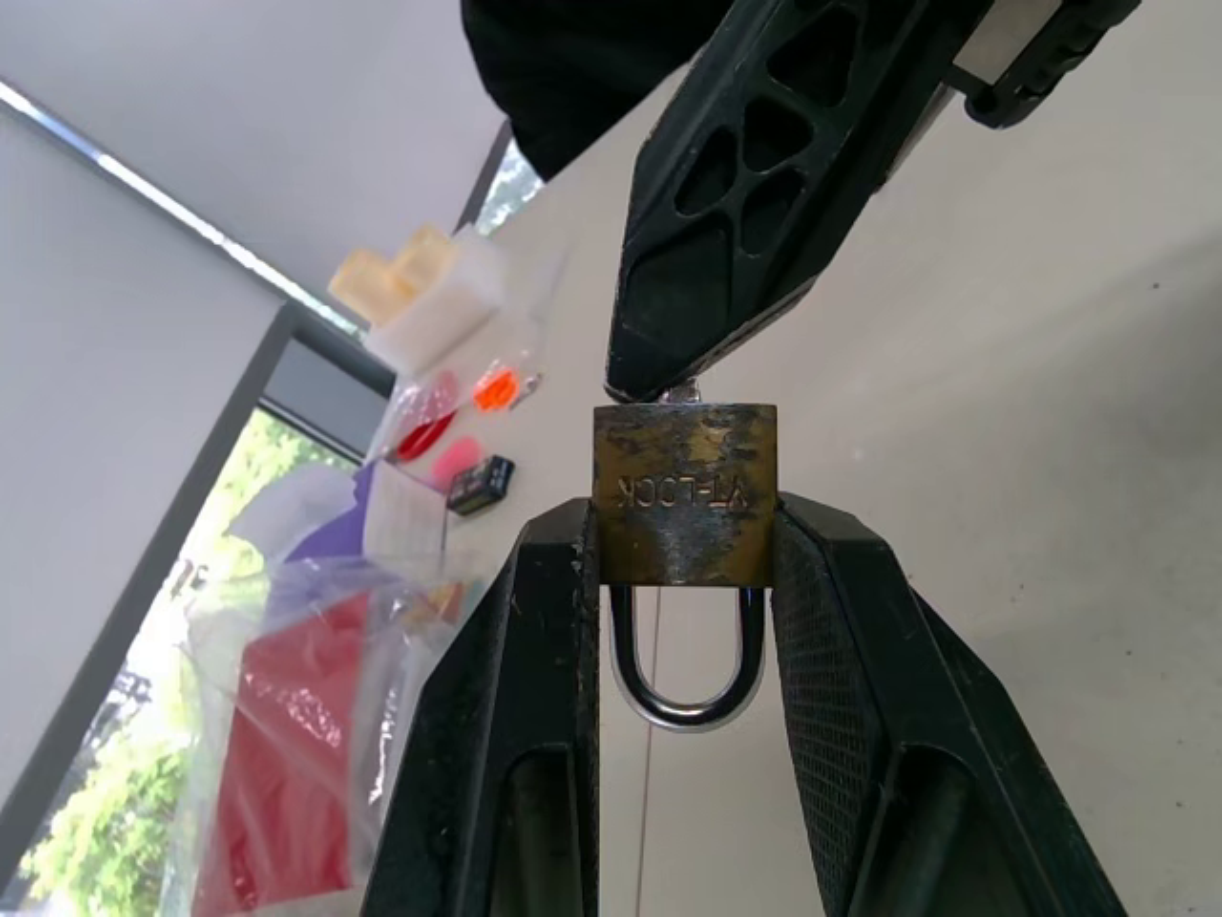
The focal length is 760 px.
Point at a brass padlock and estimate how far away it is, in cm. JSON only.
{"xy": [684, 472], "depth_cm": 9.9}
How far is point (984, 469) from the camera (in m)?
0.23
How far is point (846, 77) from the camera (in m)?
0.09
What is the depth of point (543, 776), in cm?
5.9
